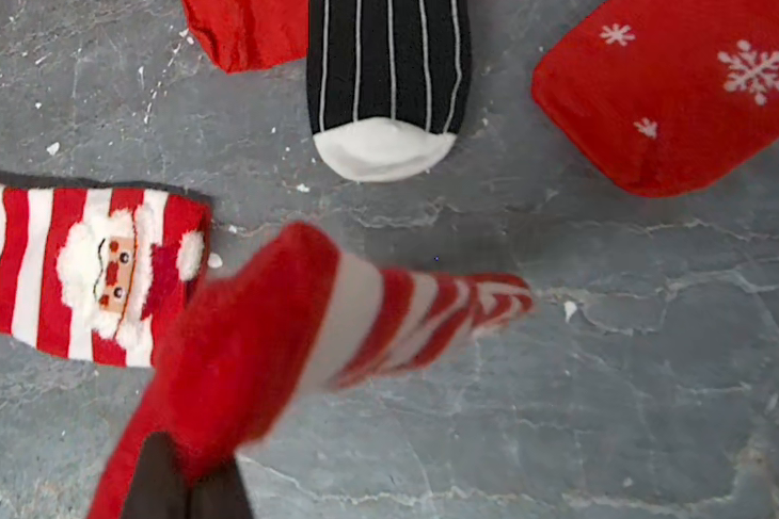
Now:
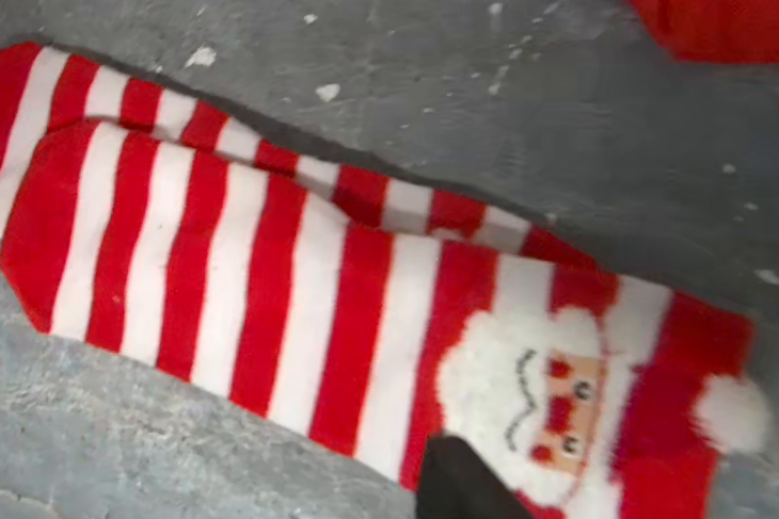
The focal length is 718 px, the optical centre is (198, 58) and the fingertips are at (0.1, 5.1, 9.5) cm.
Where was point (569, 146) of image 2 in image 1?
[190, 142]
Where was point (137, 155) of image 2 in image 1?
out of view
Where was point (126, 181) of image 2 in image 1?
out of view
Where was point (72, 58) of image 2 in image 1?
out of view
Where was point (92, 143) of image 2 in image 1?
out of view
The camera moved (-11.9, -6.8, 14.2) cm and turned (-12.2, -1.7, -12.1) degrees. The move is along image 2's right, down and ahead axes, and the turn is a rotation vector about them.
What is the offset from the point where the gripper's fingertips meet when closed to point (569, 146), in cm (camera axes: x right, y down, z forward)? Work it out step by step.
Match in image 1: (190, 142)
Lens distortion: small
Without the rotation = (190, 142) rotated by (12.2, 1.7, 12.1) degrees = (210, -12)
Parallax in x = 210 - 569 = -359 px
Pixels from centre = 210 - 198 = 12 px
Depth = (focal length * move right - pixels from centre * move ahead) / parallax = (718 * (-11.9) - 12 * 14.2) / (-359) = (-8544.2 - 170.4) / (-359) = -8714.6 / (-359) = 24.3 cm
Right of the camera ≈ 12.6 cm
Down from the camera ≈ 2.8 cm
From the fingertips = (right, down, depth) - fingertips = (12.6, 2.8, 24.3) - (0.1, 5.1, 9.5) = (12.5, -2.3, 14.8) cm
Would closing now pinch that exact spot? no
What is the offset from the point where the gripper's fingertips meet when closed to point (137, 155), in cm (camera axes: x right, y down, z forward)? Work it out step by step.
Match in image 1: out of view, so can't triangulate
Depth ≈ 27.6 cm
Right of the camera ≈ -2.4 cm
Down from the camera ≈ 3.5 cm
From the fingertips = (right, down, depth) - fingertips = (-2.4, 3.5, 27.6) - (0.1, 5.1, 9.5) = (-2.5, -1.6, 18.1) cm
Would closing now pinch that exact spot? no
